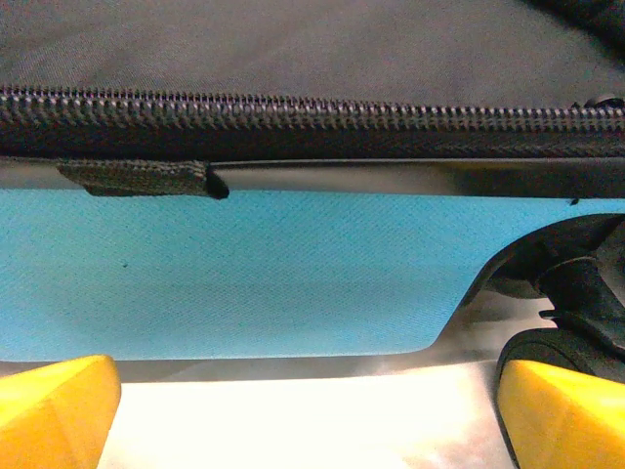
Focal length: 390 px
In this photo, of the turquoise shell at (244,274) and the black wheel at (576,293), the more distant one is the black wheel.
